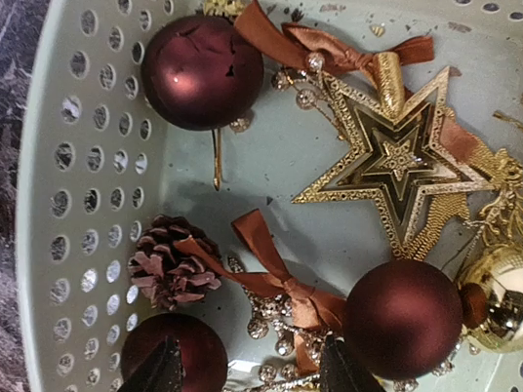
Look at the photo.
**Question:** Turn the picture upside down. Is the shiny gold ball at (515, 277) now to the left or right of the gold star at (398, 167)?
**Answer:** left

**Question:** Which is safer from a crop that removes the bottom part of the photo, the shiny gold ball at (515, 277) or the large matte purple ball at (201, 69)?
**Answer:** the large matte purple ball

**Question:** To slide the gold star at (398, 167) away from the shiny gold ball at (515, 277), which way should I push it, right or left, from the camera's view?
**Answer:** left

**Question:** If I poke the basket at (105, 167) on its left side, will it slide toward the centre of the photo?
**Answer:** yes

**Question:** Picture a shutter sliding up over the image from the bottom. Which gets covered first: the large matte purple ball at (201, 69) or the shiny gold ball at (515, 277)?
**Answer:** the shiny gold ball

